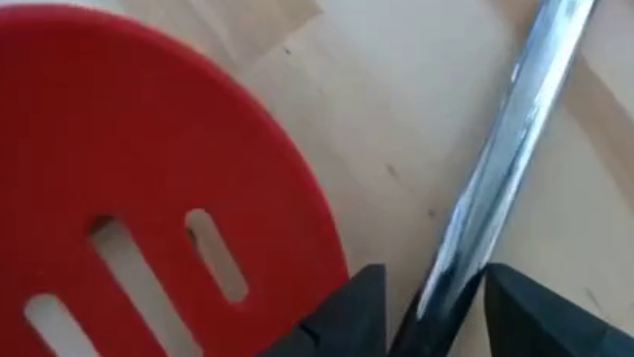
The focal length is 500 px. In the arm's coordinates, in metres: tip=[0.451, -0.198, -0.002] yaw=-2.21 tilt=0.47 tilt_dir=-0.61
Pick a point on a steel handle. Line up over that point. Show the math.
Steel handle: pixel (441, 305)
Going straight down, the gripper lands at: (440, 286)
Error right in the image ≈ -0.001 m
Error up in the image ≈ -0.004 m
Image right, in the arm's axes = (cos(yaw), sin(yaw)) = (cos(-2.21), sin(-2.21)) = (-0.597, -0.803)
Image up, in the arm's axes = (-sin(yaw), cos(yaw)) = (0.803, -0.597)
Move = error right · image right + error up · image up = -0.001 · (-0.597, -0.803) + (-0.004) · (0.803, -0.597) = (-0.003, 0.003) m
New position = tip + move = (0.451, -0.198) + (-0.003, 0.003) = (0.448, -0.195) m
Length of the move = √((-0.003)² + 0.003²) = 0.004 m
Already lined up (within 0.02 m)? 0.004 < 0.02, so yes
